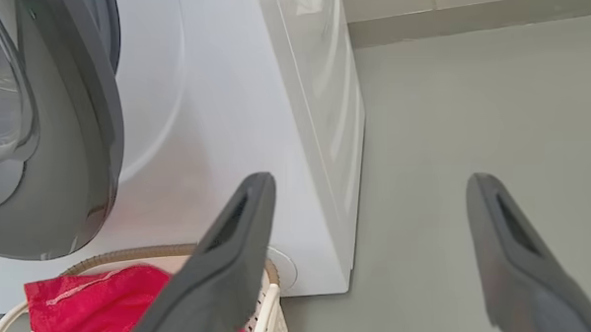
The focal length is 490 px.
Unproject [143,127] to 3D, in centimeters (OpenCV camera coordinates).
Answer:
(-16.0, -4.1, 53.5)

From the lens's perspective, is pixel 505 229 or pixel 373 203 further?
pixel 373 203

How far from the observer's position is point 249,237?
93 millimetres

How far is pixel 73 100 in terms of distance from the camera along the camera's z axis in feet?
1.155

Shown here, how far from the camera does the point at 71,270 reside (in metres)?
0.634

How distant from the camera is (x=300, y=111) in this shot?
50.5cm

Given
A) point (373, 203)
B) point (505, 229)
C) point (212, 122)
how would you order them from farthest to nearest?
point (373, 203) → point (212, 122) → point (505, 229)

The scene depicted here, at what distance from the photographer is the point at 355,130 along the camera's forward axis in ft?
2.761

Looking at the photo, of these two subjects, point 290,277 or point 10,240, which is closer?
point 10,240

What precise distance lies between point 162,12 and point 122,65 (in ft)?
0.253

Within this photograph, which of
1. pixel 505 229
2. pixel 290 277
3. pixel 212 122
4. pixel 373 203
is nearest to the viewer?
pixel 505 229

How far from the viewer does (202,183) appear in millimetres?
551

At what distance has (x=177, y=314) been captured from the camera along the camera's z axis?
7.7 centimetres

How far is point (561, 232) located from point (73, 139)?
611mm

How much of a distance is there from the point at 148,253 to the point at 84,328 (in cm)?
10.7

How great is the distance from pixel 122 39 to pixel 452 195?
20.86 inches

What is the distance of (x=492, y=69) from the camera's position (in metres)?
1.037

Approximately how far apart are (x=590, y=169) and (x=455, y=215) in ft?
0.766

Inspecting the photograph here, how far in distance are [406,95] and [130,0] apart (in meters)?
0.705

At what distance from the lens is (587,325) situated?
2.65 inches

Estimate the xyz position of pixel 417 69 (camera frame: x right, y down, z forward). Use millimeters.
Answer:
(286, -230, 1121)

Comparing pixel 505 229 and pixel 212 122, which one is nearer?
pixel 505 229

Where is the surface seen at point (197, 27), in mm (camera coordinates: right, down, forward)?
(-86, -122, 433)
